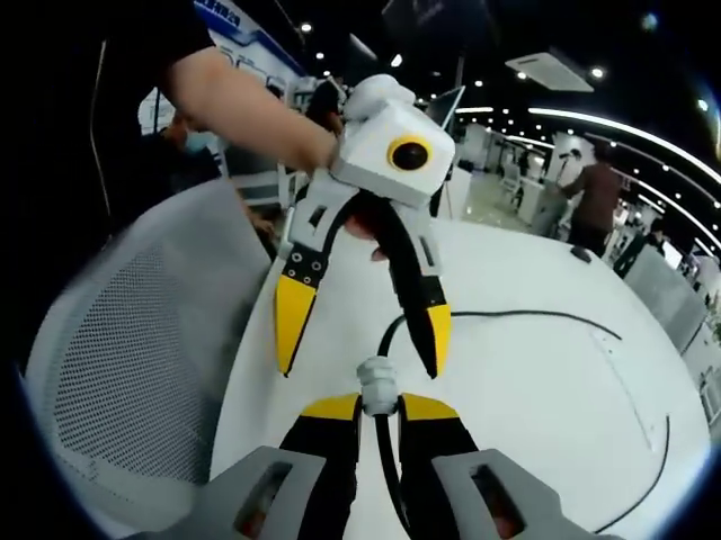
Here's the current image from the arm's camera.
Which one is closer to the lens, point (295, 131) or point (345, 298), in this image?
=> Point (295, 131)
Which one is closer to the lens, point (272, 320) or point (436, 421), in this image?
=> Point (436, 421)
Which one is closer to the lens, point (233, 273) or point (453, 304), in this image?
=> Point (233, 273)
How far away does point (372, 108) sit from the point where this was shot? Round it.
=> 13 centimeters
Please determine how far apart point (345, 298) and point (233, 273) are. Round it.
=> 16 centimeters
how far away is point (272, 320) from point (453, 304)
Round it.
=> 25 centimeters
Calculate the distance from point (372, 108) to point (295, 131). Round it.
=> 12 centimeters
